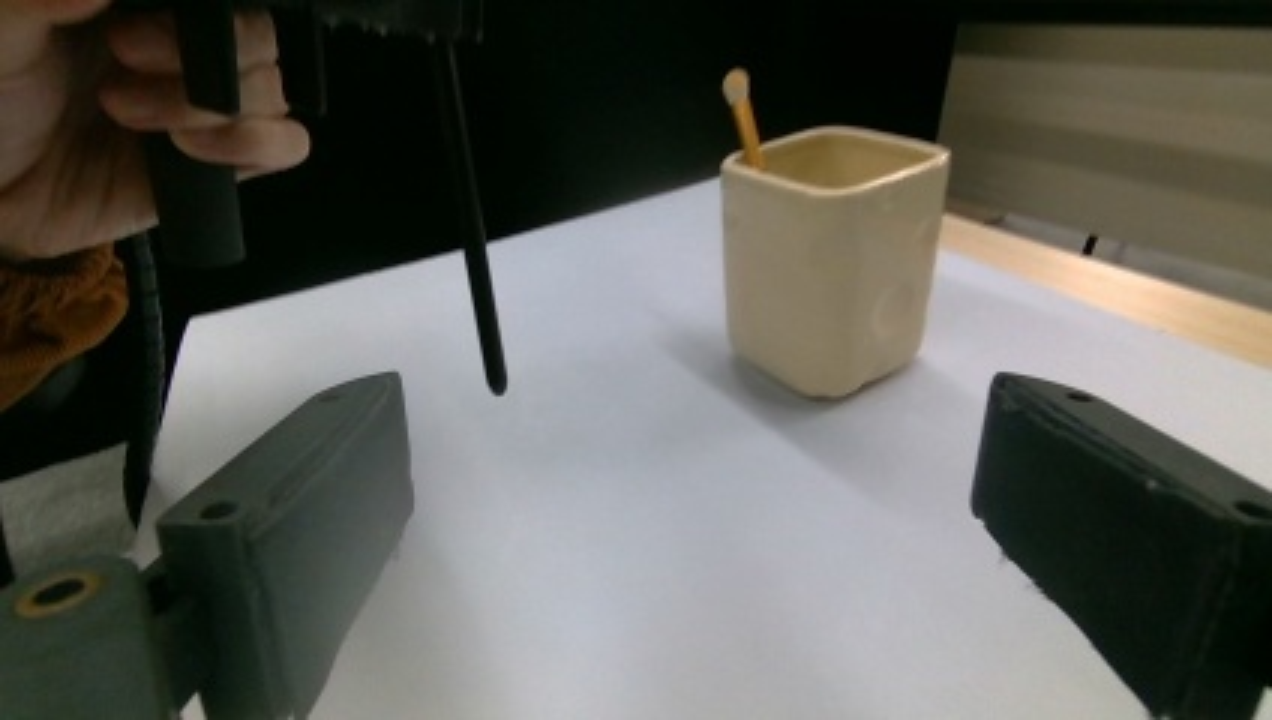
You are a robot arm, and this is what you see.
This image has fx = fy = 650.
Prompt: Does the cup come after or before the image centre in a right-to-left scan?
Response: before

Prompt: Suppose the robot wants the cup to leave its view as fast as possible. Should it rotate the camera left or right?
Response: left

